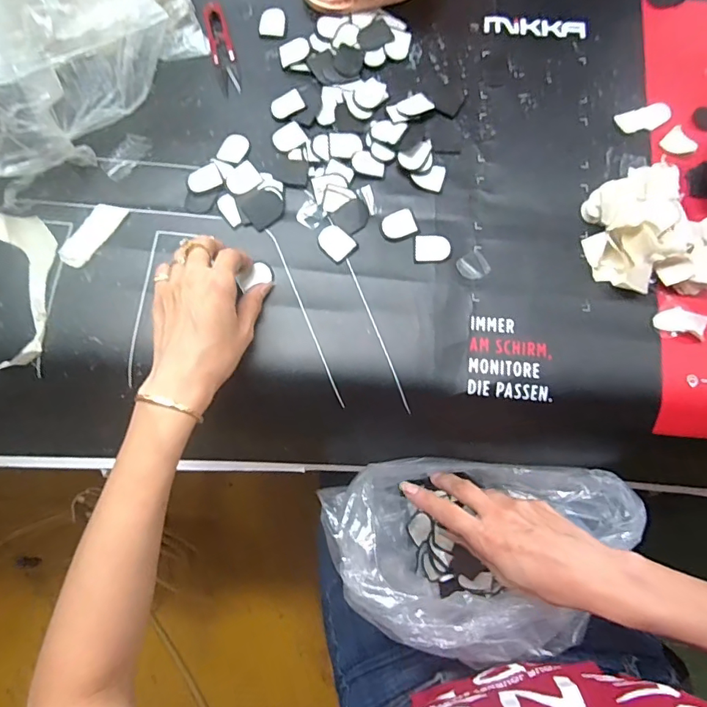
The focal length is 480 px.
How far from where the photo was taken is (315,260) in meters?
0.432

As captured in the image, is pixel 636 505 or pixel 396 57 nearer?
pixel 636 505

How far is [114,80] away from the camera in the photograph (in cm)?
44.6

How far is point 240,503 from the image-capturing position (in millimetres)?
1101

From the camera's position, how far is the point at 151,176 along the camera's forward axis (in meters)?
0.449

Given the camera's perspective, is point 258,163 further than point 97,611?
Yes

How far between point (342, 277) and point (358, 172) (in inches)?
4.03

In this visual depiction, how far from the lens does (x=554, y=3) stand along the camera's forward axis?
1.661ft

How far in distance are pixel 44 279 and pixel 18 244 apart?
45mm

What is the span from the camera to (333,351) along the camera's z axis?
410mm

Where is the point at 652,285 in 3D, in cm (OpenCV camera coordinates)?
(25.9, -5.8, 42.7)

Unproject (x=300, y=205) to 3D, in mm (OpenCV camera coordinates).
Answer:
(-50, -136, 442)

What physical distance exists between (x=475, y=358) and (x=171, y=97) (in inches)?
15.19

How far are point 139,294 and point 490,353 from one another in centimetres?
31.1

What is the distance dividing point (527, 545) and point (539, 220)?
28.2cm

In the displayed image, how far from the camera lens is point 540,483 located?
0.487 meters

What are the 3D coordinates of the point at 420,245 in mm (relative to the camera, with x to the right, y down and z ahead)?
(59, -96, 434)

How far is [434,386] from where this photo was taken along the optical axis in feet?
1.331

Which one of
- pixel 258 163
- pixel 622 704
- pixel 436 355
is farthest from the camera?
pixel 258 163

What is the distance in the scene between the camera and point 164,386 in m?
0.335

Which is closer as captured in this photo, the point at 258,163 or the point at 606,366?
the point at 606,366

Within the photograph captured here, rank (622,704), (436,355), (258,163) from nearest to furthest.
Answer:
1. (622,704)
2. (436,355)
3. (258,163)

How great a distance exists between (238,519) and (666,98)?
104.7cm
